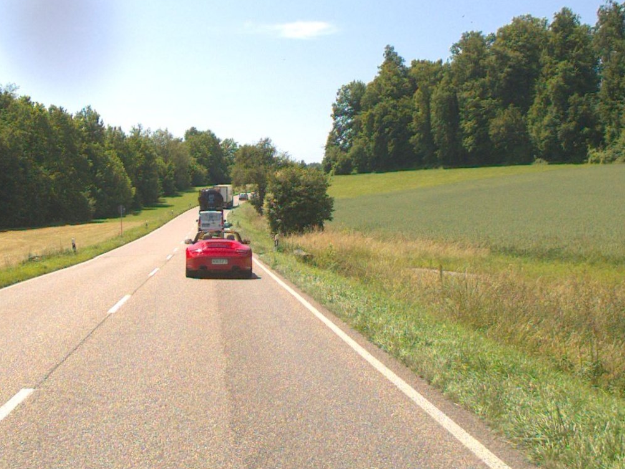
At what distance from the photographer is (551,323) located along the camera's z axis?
716 inches

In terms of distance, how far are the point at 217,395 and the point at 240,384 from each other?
593 millimetres

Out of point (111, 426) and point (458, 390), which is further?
point (458, 390)

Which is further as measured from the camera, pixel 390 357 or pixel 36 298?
pixel 36 298

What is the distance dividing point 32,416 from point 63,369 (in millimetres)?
2749

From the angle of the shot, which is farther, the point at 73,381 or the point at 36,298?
the point at 36,298

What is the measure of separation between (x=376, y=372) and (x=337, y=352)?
166 cm

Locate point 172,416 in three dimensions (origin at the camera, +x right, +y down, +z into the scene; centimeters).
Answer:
(-113, 140, 812)

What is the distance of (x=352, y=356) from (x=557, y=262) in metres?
34.8

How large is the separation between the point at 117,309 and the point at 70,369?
7737mm

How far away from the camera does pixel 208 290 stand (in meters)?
23.1

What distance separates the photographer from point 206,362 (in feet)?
37.2

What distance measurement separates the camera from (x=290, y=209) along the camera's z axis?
250 ft

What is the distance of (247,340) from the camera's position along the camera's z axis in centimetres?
1344

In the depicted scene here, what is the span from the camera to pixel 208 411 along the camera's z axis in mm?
8352

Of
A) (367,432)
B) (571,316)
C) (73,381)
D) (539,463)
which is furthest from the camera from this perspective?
(571,316)

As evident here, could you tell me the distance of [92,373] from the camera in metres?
10.5

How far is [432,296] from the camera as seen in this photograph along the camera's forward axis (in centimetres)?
2706

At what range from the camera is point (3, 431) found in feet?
24.6

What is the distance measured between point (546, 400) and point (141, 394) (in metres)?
3.58

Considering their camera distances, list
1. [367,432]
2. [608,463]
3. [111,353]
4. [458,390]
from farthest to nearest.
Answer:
[111,353]
[458,390]
[367,432]
[608,463]

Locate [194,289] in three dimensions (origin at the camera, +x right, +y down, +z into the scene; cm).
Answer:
(-281, 125, 2393)

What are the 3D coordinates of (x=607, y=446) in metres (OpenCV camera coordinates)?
(1.87, 1.28, 6.58)
